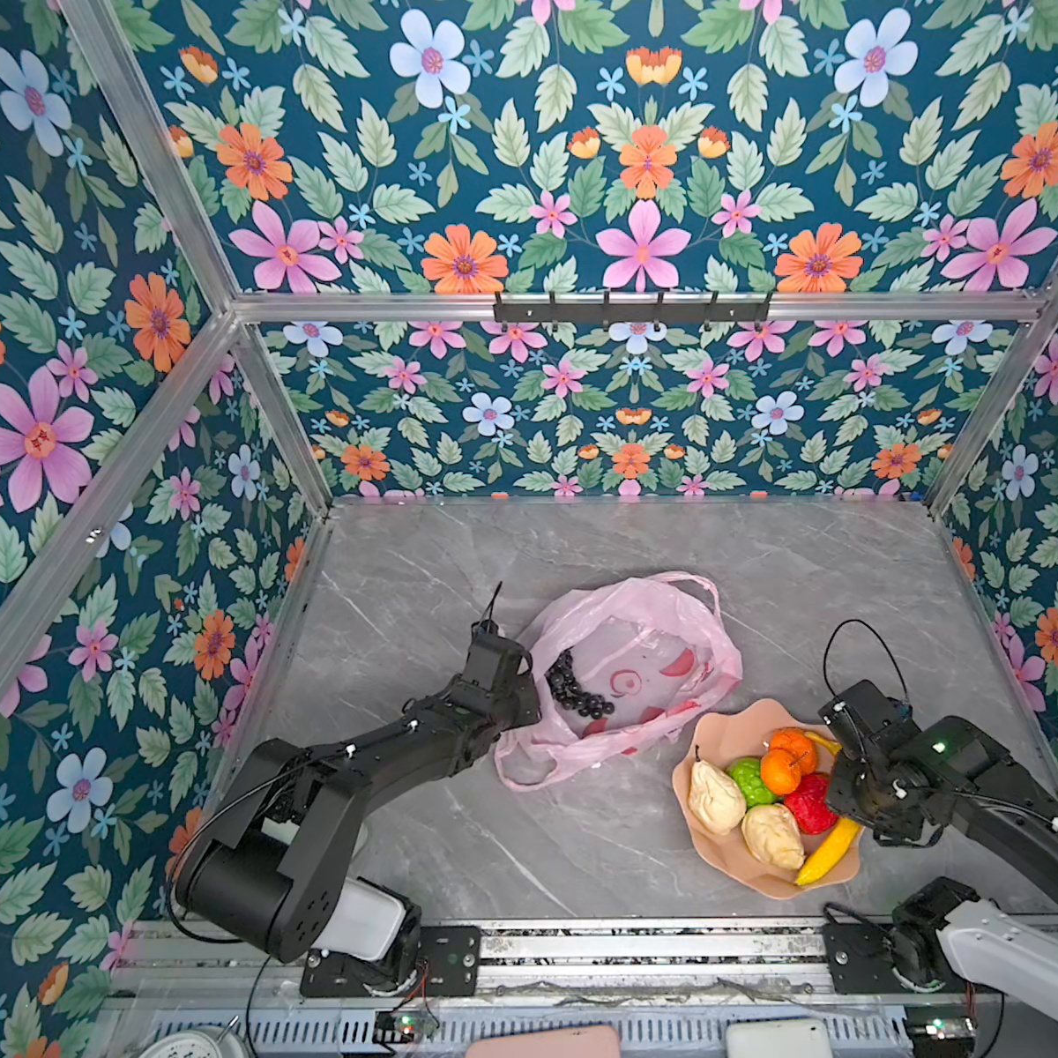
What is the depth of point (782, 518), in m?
1.223
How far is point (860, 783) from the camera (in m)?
0.688
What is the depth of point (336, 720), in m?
0.955
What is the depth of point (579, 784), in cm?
89.4
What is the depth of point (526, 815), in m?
0.869
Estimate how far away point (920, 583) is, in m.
1.113
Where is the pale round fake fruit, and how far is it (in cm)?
(717, 797), 79.6 cm
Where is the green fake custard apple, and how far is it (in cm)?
(747, 770), 83.8 cm
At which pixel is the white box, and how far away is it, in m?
(802, 1034), 0.689 m
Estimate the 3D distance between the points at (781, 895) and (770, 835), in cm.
6.5
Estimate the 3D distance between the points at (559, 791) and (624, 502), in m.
0.565
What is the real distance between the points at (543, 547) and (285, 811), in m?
0.719
